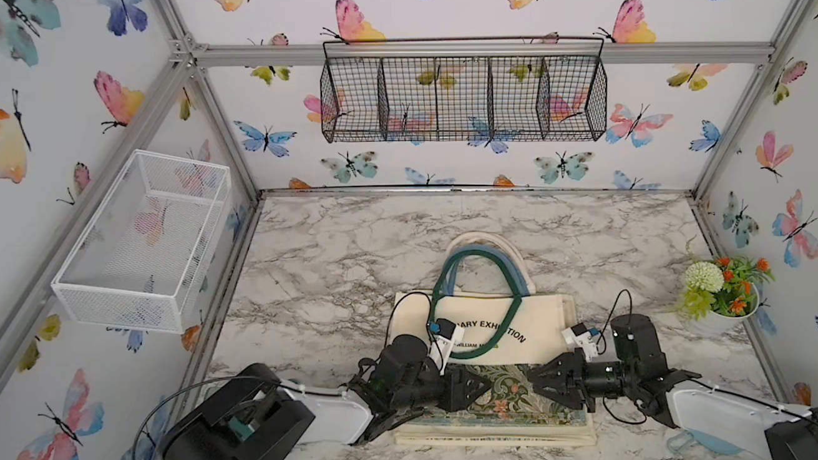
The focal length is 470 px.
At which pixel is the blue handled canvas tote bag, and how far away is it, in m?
(453, 273), 1.036 m
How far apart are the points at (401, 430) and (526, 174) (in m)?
0.720
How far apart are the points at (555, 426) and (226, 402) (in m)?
0.579
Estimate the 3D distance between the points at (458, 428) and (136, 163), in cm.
70.7
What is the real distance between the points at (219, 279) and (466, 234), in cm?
59.9
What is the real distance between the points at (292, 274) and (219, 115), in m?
0.395
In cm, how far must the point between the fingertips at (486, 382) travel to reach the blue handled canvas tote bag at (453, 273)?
27.0
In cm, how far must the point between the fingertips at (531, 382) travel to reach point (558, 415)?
7.2
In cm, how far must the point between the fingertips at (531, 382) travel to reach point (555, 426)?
9.8
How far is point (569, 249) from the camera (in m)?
1.128
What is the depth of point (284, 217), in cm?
118.8
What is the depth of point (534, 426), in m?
0.847
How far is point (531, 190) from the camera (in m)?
1.276
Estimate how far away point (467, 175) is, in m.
1.253
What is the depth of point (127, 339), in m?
0.822
